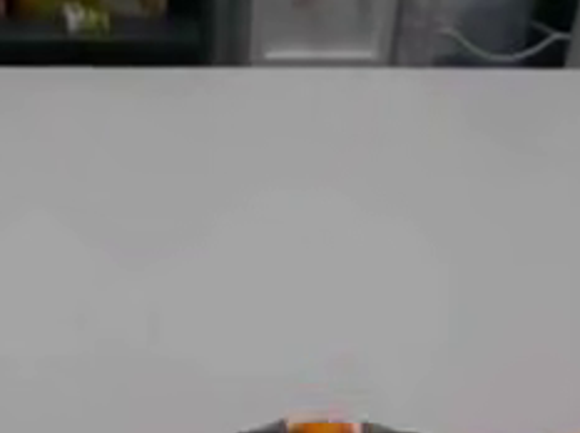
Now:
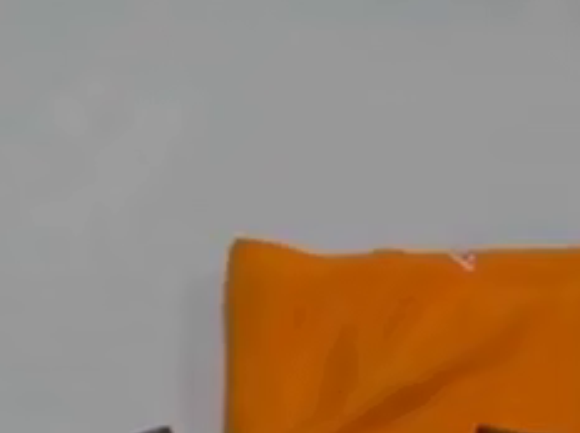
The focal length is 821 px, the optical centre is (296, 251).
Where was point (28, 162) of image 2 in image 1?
out of view
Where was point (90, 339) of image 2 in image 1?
out of view
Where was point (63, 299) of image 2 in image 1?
out of view
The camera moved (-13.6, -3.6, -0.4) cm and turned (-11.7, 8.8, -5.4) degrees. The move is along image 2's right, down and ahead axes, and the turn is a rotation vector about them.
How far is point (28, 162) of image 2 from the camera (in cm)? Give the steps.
Match in image 1: out of view, so can't triangulate
Depth ≈ 33.2 cm
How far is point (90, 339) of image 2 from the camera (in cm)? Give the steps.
Match in image 1: out of view, so can't triangulate
Depth ≈ 27.8 cm
